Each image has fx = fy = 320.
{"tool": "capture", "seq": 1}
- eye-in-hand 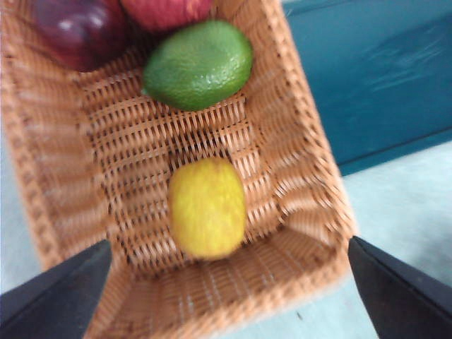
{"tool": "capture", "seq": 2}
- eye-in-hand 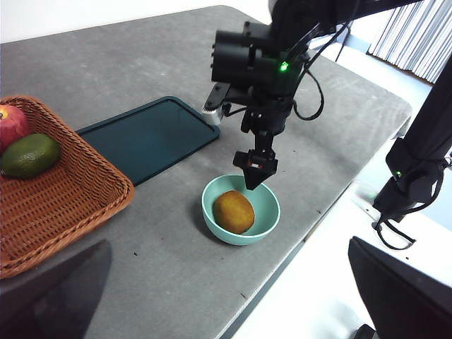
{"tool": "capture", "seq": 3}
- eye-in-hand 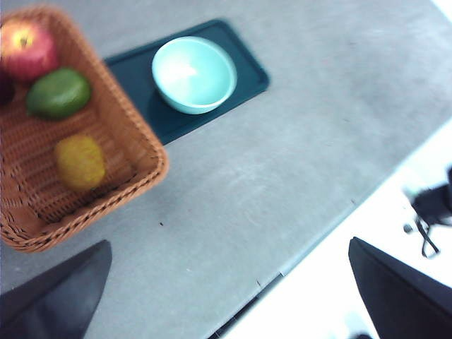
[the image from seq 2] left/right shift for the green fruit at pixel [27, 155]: Left 287 mm
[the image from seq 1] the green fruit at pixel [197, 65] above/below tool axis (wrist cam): Up 61 mm
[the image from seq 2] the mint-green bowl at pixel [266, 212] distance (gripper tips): 388 mm
